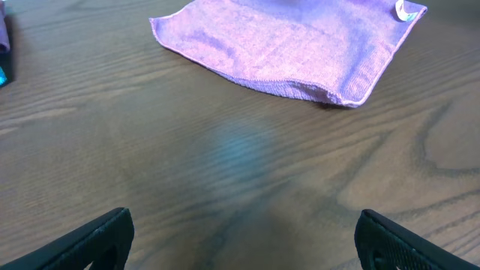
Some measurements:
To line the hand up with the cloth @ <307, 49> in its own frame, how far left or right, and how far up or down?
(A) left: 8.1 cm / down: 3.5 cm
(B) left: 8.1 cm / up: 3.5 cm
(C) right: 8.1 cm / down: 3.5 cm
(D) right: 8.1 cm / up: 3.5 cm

D

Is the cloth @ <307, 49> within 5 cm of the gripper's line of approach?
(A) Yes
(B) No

B

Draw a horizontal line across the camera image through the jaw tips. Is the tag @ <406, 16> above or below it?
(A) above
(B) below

A

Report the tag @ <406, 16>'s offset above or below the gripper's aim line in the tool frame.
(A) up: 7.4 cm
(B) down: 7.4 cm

A

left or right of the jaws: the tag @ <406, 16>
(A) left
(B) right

B

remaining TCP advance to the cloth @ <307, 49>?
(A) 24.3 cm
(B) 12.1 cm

A

